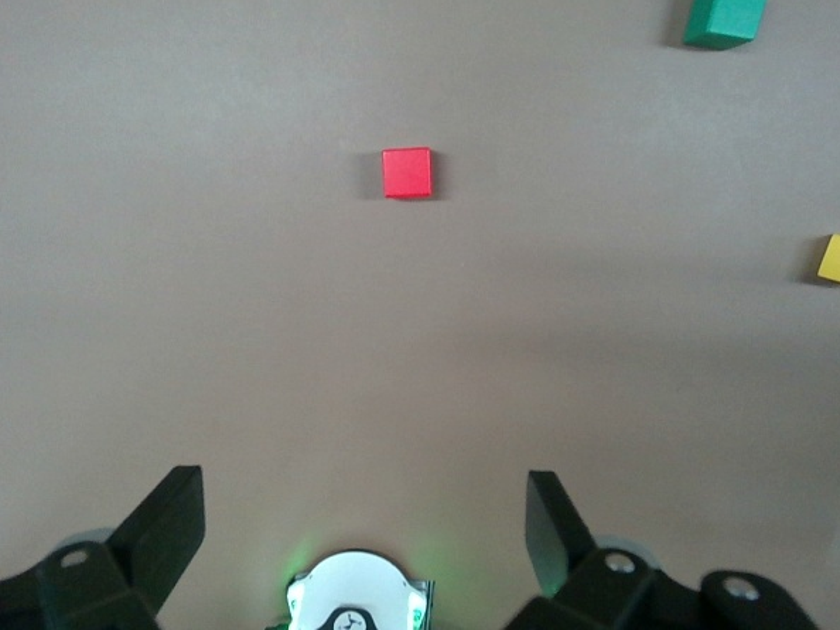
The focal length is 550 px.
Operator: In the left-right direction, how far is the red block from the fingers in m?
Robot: right: 0.016
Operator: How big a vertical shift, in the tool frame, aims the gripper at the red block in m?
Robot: up: 0.163
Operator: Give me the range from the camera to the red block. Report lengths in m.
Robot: 0.565
